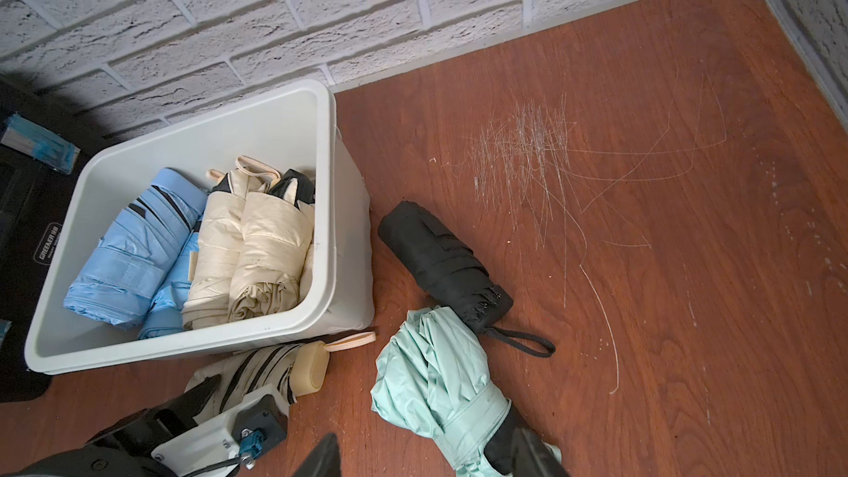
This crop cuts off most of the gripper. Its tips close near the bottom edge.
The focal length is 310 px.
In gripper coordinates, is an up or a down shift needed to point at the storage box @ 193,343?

down

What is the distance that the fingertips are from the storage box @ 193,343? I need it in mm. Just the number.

218

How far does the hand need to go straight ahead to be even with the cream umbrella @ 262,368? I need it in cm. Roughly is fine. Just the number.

18

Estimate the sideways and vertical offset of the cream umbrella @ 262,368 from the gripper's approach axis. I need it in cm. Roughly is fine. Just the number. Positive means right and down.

[-17, 14]

